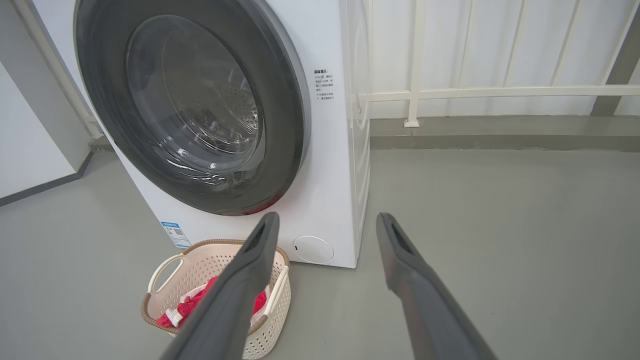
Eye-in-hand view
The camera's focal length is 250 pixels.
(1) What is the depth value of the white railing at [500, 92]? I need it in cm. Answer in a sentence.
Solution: The white railing at [500, 92] is at a depth of 110.0 cm.
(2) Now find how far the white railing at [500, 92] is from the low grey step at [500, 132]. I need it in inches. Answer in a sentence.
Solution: From the low grey step at [500, 132] to the white railing at [500, 92] it is 7.5 in.
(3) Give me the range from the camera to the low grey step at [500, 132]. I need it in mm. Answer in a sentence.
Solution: Measured from the camera, the low grey step at [500, 132] is 1086 mm away.
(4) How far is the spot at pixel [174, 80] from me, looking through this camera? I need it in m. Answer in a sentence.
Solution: The depth of the spot at pixel [174, 80] is 0.498 m.
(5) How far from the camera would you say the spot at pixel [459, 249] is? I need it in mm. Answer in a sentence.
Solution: In camera coordinates, the spot at pixel [459, 249] has a depth of 687 mm.
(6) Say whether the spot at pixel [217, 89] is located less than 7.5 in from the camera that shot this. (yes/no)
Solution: No
